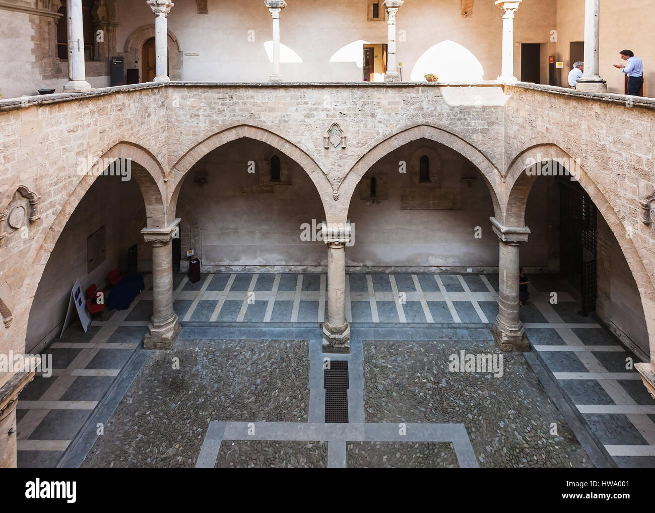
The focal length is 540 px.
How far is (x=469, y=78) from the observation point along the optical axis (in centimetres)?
1420

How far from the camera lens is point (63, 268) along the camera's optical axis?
11.9 m

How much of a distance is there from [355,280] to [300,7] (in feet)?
24.0

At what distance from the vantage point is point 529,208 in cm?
1493

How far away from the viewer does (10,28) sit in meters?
11.3

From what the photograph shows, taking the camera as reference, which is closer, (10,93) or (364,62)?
(10,93)

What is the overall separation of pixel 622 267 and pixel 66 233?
1186cm

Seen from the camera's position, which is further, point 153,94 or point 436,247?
point 436,247

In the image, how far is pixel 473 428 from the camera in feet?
28.7

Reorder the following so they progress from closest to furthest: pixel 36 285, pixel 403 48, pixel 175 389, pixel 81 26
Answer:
pixel 36 285
pixel 81 26
pixel 175 389
pixel 403 48

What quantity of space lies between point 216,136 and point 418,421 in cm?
663

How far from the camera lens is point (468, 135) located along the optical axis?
10.7 m

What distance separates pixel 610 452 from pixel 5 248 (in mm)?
8605

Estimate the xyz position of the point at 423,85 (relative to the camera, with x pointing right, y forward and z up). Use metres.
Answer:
(1.86, 10.47, 3.31)

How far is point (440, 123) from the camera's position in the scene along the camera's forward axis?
420 inches

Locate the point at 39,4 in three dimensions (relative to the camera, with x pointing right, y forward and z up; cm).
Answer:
(-633, 1184, 554)

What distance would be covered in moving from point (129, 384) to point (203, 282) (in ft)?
16.2

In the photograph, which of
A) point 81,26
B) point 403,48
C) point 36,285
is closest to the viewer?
point 36,285

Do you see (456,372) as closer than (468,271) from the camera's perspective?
Yes

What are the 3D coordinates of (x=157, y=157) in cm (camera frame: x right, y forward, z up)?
(-326, 1036, 189)

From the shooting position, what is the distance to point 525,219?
14.8 metres

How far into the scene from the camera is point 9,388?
5.68 metres

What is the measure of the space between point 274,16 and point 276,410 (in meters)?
7.59
